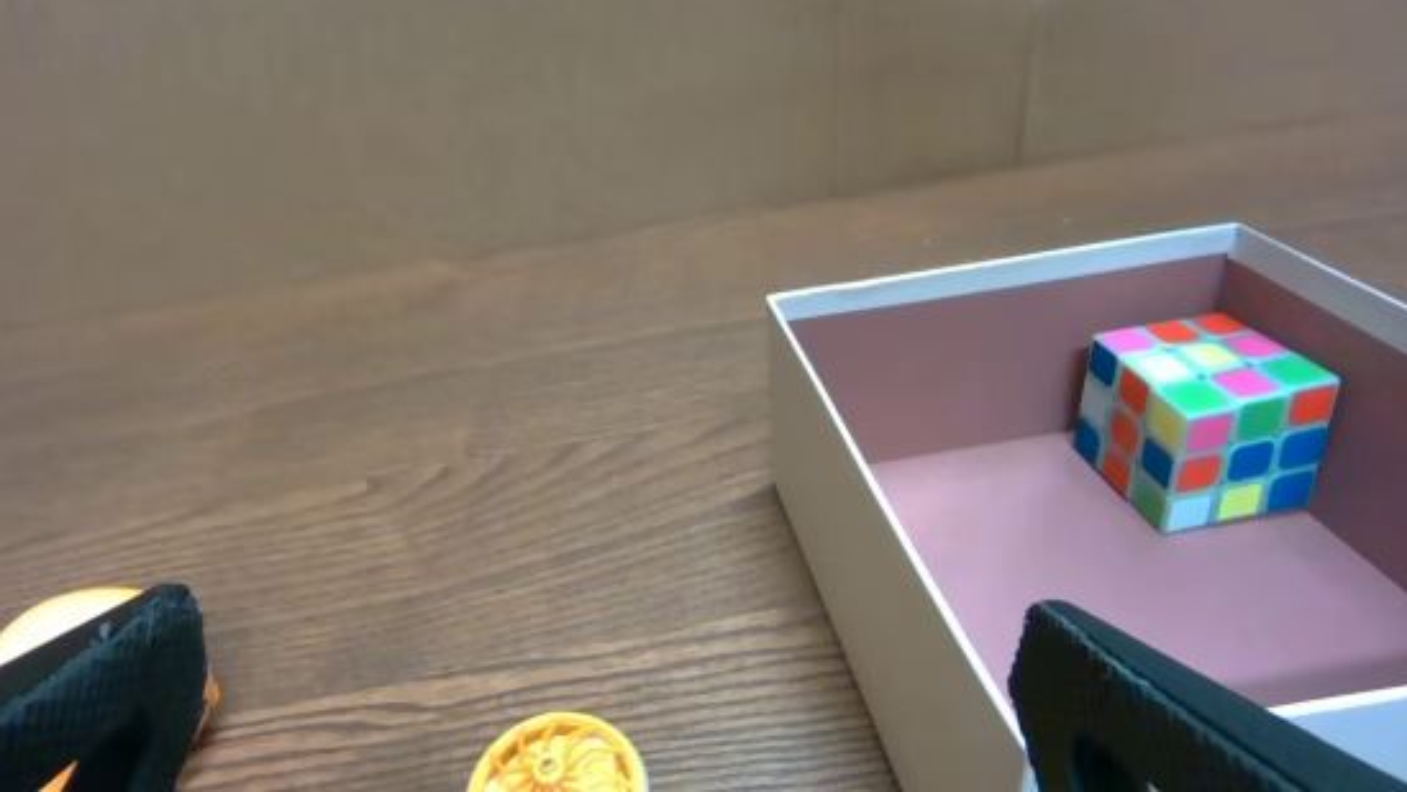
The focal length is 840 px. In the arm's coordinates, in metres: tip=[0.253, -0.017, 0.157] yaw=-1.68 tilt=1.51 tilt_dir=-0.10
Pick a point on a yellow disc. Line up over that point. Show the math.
Yellow disc: pixel (565, 752)
Going straight down, the gripper lands: below the image
Error right in the image ~ -0.030 m
Error up in the image ~ 0.081 m
Image right, in the arm's axes = (cos(yaw), sin(yaw)) = (cos(-1.68), sin(-1.68)) = (-0.109, -0.994)
Image up, in the arm's axes = (-sin(yaw), cos(yaw)) = (0.994, -0.109)
Move = error right * image right + error up * image up = -0.030 * (-0.109, -0.994) + 0.081 * (0.994, -0.109) = (0.084, 0.021) m
Goal = tip + move = (0.253, -0.017) + (0.084, 0.021) = (0.337, 0.004) m
Length of the move = sqrt(0.084**2 + 0.021**2) = 0.087 m
Lined up before moving (within 0.02 m)? 0.087 >= 0.02, so no
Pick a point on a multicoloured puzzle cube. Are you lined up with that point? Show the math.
Multicoloured puzzle cube: pixel (1203, 431)
Going straight down, the gripper lands: below the image
Error right in the image ~ 0.191 m
Error up in the image ~ 0.165 m
Image right, in the arm's axes = (cos(yaw), sin(yaw)) = (cos(-1.68), sin(-1.68)) = (-0.109, -0.994)
Image up, in the arm's axes = (-sin(yaw), cos(yaw)) = (0.994, -0.109)
Move = error right * image right + error up * image up = 0.191 * (-0.109, -0.994) + 0.165 * (0.994, -0.109) = (0.143, -0.208) m
Goal = tip + move = (0.253, -0.017) + (0.143, -0.208) = (0.396, -0.225) m
Length of the move = sqrt(0.143**2 + (-0.208)**2) = 0.252 m
Lined up (within 0.02 m)? 0.252 >= 0.02, so no
